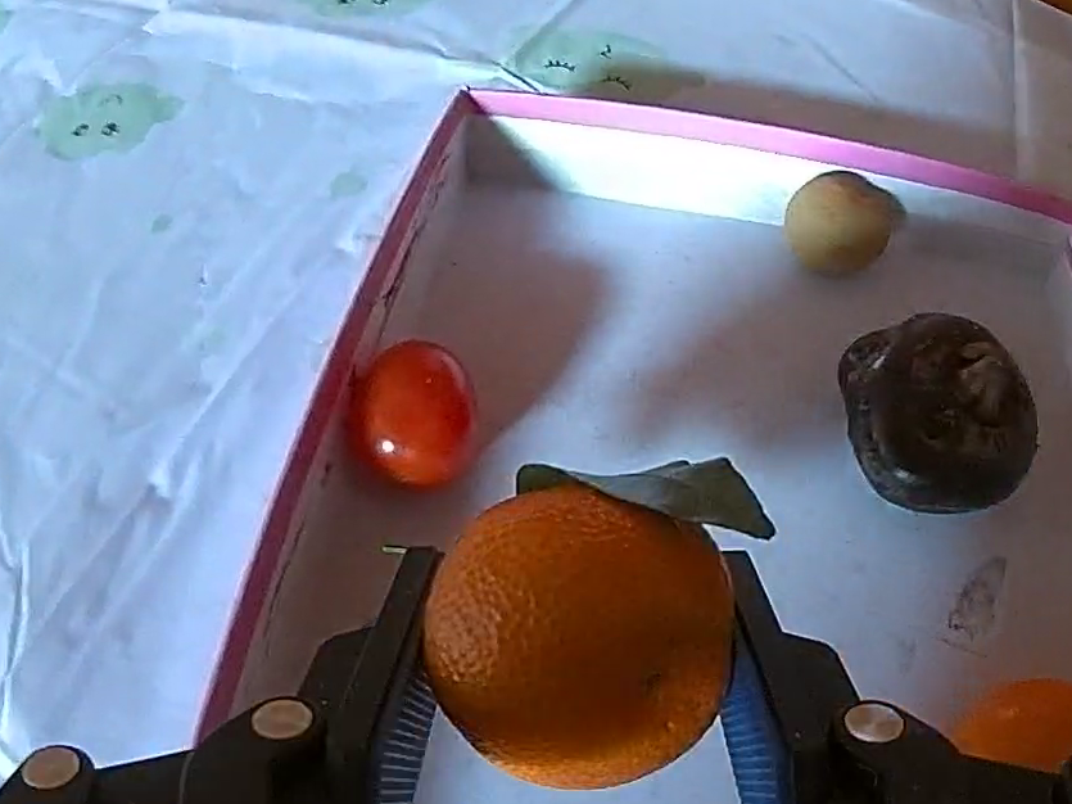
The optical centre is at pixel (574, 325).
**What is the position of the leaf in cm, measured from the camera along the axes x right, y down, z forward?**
[1.7, 1.7, 10.1]

